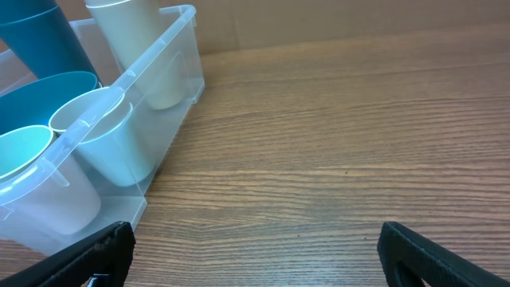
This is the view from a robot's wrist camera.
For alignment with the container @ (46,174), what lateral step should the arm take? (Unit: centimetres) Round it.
14 left

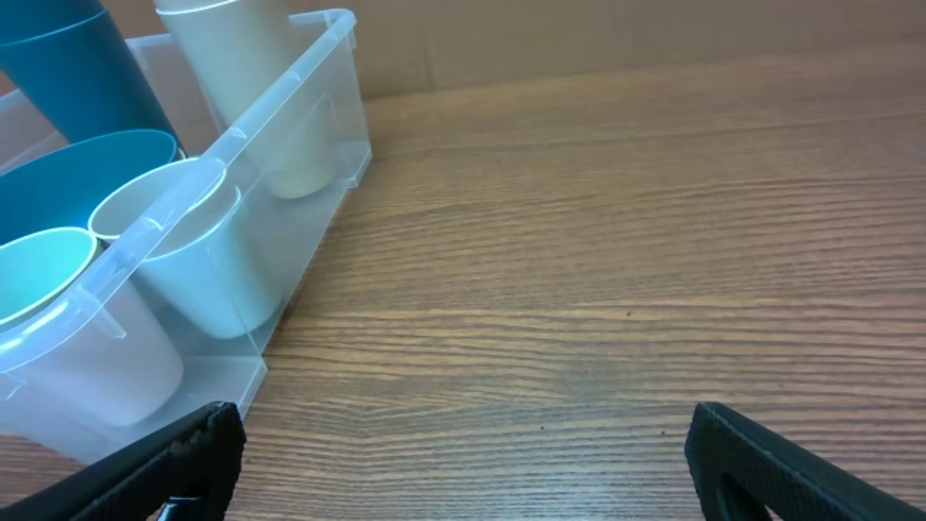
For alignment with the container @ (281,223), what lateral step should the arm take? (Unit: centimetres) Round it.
12 left

